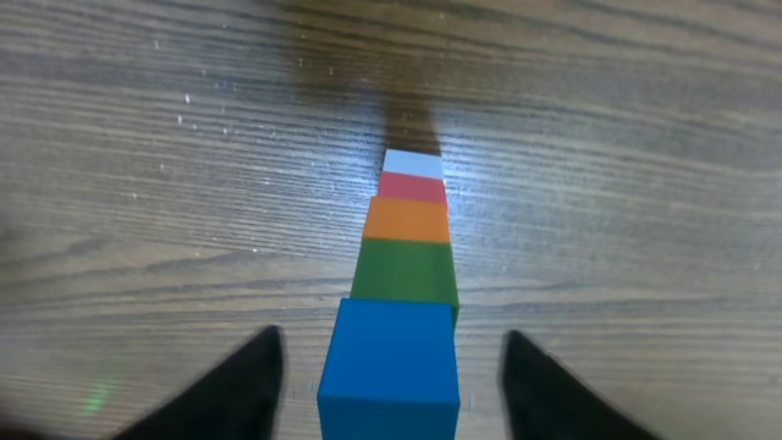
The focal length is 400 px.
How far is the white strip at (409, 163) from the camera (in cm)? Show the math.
True span ≈ 2.5 cm
Endpoints: (385, 160), (442, 168)
Apparent span = sqrt((442 - 385)^2 + (168 - 160)^2) = 58 px
Depth = focal length * true span / apparent span = 400 * 2.5 / 58 = 17.2 cm
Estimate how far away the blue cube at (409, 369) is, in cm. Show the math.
True span ≈ 2.6 cm
Endpoints: (324, 369), (456, 369)
Apparent span = 456 - 324 = 132 px
Depth = focal length * true span / apparent span = 400 * 2.6 / 132 = 7.9 cm
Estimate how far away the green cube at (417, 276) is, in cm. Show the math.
True span ≈ 2.6 cm
Endpoints: (357, 264), (456, 285)
Apparent span = sqrt((456 - 357)^2 + (285 - 264)^2) = 101 px
Depth = focal length * true span / apparent span = 400 * 2.6 / 101 = 10.3 cm
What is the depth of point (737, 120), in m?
0.169
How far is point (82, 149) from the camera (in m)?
0.188
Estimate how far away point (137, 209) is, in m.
0.203
